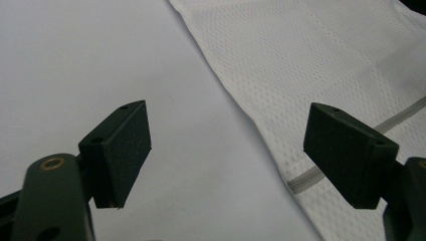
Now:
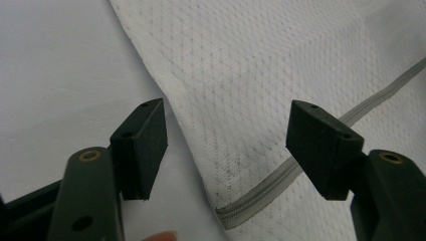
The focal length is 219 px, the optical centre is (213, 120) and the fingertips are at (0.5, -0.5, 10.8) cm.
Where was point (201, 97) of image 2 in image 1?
[270, 120]
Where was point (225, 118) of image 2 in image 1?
[286, 132]
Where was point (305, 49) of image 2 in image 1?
[332, 88]
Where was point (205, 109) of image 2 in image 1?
[274, 127]
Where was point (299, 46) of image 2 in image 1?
[328, 87]
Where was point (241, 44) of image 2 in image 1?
[289, 90]
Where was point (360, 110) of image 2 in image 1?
[384, 127]
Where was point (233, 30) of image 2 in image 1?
[283, 82]
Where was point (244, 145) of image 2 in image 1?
[296, 149]
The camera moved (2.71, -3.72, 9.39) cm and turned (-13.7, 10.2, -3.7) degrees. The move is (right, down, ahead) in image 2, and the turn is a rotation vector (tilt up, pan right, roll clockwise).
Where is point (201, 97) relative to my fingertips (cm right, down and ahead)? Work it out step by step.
In image 1: (270, 120)
Lens distortion: small
Corrected for the turn = (270, 120) rotated by (13.7, -10.2, 3.7) degrees = (232, 70)
Shift in x = 232 - 201 = 31 px
Pixels from centre = 232 - 213 = 19 px
Depth = (focal length · move right - pixels from centre · move ahead) / shift = (219 · 2.71 - 19 · 9.39) / 31 = (593.49 - 178.41) / 31 = 415.08 / 31 = 13.4 cm
Right of the camera = (x - centre x) · depth / focal length = (201 - 213) · 13.4 / 219 = -0.7 cm
Down from the camera = (y - centre y) · depth / focal length = (97 - 120) · 13.4 / 219 = -1.4 cm
From the fingertips = (right, down, depth) - fingertips = (-0.7, -1.4, 13.4) - (0.5, -0.5, 10.8) = (-1.2, -0.9, 2.6) cm
Would the fingertips close on that exact spot? no
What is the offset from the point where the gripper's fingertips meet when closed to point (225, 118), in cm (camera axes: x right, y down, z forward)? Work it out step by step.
In image 1: (286, 132)
Lens distortion: small
Corrected for the turn = (286, 132) rotated by (13.7, -10.2, 3.7) degrees = (246, 83)
Shift in y = 83 - 118 = -35 px
Pixels from centre = 83 - 120 = -37 px
Depth = (focal length · move down - pixels from centre · move ahead) / shift = (219 · (-3.72) - (-37) · 9.39) / (-35) = (-814.68 - (-347.43)) / (-35) = -467.25 / (-35) = 13.3 cm
Right of the camera = (x - centre x) · depth / focal length = (225 - 213) · 13.3 / 219 = 0.7 cm
Down from the camera = (y - centre y) · depth / focal length = (118 - 120) · 13.3 / 219 = -0.1 cm
From the fingertips = (right, down, depth) - fingertips = (0.7, -0.1, 13.3) - (0.5, -0.5, 10.8) = (0.2, 0.4, 2.5) cm
Would the fingertips close on that exact spot? no
